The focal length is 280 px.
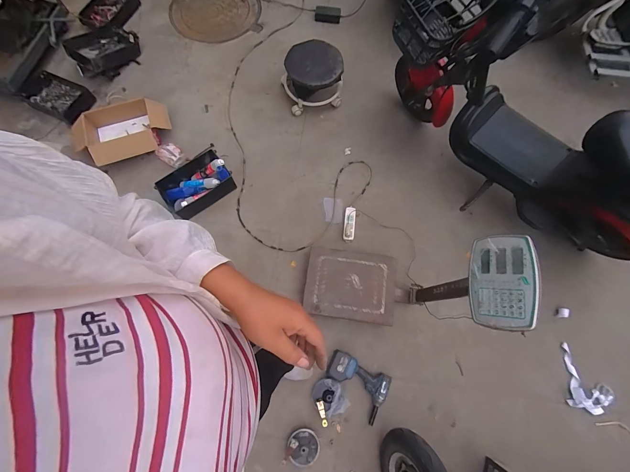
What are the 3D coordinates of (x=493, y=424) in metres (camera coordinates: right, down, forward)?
(0.792, 0.841, 1.256)

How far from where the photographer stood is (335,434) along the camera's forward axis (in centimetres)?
119.6

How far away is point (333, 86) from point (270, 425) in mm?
1735

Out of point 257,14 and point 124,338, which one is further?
point 257,14

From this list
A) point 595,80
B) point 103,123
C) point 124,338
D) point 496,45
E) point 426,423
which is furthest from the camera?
point 595,80

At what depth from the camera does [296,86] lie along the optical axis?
4.936 feet

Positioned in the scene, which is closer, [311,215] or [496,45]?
[496,45]

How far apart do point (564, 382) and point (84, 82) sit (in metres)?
3.054

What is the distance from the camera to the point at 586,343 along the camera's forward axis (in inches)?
52.87

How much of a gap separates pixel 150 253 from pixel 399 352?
125.9 cm

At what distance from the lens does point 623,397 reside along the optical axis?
128.6 cm

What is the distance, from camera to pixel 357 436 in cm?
119.8

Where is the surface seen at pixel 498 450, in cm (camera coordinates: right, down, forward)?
(78.3, 91.6, 120.6)

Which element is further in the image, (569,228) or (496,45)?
(569,228)

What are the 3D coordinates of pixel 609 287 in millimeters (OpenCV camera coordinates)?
(1445, 252, 1388)

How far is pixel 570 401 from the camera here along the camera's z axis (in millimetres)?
1259

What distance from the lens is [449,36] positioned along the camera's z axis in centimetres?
101.2

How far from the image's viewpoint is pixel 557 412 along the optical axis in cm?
125.1

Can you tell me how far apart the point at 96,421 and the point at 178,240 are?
0.208 metres

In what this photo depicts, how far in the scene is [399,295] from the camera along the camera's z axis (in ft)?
4.329

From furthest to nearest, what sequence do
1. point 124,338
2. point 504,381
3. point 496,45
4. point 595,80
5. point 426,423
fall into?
point 595,80 → point 504,381 → point 426,423 → point 496,45 → point 124,338

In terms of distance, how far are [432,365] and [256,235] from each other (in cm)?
102.2

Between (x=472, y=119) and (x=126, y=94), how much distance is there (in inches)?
74.48
